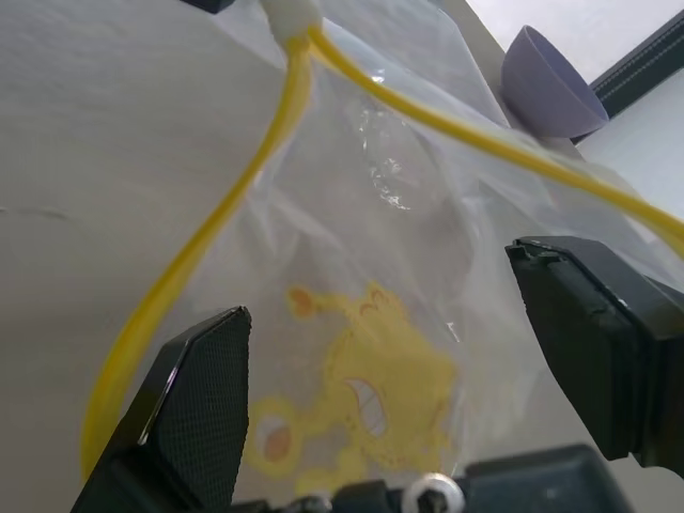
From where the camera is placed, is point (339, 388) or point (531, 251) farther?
point (339, 388)

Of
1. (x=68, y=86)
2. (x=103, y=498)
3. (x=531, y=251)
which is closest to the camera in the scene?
(x=103, y=498)

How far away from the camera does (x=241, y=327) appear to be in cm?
10.8

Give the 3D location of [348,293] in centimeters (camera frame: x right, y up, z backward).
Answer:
(0.4, -1.7, -18.8)

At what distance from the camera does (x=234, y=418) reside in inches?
3.68

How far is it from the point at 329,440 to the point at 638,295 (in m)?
0.113

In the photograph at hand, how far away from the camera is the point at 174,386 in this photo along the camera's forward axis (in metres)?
0.072

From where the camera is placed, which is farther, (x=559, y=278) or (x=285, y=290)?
(x=285, y=290)

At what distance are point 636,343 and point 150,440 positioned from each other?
0.073 m

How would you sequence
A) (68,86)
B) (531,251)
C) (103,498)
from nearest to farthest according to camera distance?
(103,498)
(531,251)
(68,86)

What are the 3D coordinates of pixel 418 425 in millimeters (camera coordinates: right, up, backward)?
(34, -73, -181)

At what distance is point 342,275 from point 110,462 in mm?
133

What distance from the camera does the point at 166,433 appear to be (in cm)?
6.7

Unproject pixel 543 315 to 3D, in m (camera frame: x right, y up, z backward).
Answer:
(0.041, -0.012, -0.085)

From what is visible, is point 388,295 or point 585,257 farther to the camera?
point 388,295

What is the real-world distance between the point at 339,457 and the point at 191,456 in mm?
88

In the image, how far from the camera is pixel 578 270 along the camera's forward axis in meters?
0.075

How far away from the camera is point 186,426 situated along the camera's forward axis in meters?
0.072

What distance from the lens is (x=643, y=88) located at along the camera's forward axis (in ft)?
2.463

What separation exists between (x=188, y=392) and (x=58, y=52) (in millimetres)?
150

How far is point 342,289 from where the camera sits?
0.609 ft

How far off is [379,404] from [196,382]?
0.108 meters

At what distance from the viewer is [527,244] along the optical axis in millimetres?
91
